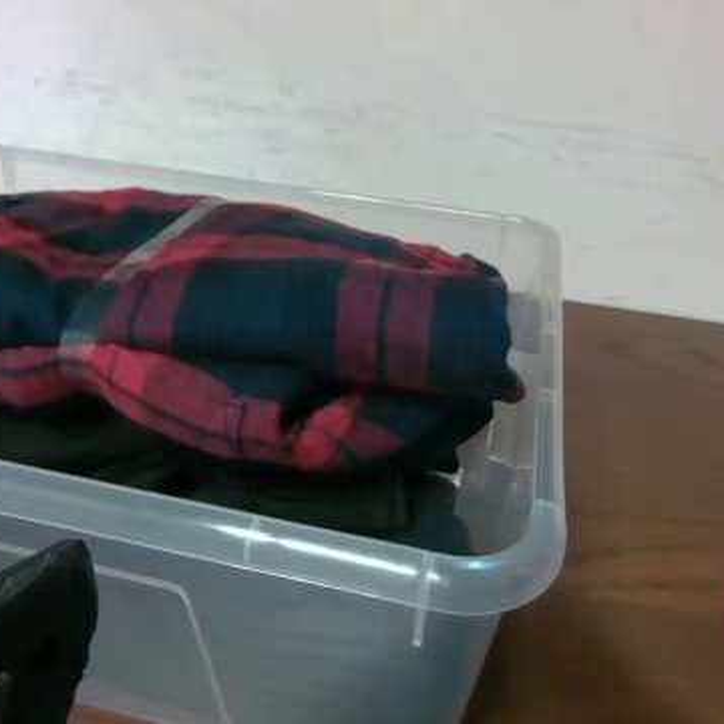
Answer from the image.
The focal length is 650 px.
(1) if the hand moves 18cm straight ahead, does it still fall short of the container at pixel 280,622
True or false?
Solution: False
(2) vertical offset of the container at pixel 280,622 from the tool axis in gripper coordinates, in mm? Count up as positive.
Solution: -80
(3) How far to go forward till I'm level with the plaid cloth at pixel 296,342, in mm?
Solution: 115
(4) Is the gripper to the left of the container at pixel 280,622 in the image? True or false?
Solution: False
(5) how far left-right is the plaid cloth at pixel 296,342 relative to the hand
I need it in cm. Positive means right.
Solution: -3.7
